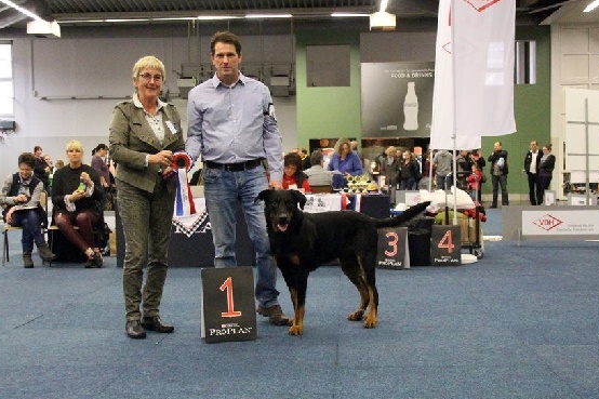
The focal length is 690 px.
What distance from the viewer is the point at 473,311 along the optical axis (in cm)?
416

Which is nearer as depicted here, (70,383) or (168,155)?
(70,383)

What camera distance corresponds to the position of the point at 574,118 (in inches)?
333

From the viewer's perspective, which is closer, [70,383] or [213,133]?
[70,383]

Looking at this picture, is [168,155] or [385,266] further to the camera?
[385,266]

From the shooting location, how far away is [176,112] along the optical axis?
379 cm

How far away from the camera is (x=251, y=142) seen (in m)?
3.64

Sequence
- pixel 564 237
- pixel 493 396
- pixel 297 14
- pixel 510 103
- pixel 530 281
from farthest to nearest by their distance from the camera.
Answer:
pixel 297 14, pixel 564 237, pixel 510 103, pixel 530 281, pixel 493 396

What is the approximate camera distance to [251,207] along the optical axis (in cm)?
372

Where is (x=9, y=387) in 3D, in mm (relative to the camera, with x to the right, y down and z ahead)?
(-1158, 750, 2740)

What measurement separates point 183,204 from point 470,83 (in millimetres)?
3506

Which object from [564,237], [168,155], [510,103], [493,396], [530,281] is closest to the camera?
[493,396]

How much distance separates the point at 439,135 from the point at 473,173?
6.87 meters

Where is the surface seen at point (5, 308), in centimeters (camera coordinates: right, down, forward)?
(-195, 73, 458)

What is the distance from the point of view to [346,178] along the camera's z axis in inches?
317

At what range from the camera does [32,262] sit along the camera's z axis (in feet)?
23.1

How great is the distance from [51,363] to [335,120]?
1560cm

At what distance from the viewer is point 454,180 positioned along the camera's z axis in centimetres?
652

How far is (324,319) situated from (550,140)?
51.3 feet

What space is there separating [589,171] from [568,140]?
519 mm

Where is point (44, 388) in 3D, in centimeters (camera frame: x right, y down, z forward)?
(-100, 75, 271)

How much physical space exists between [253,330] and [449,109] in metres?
4.01

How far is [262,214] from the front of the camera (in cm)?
375
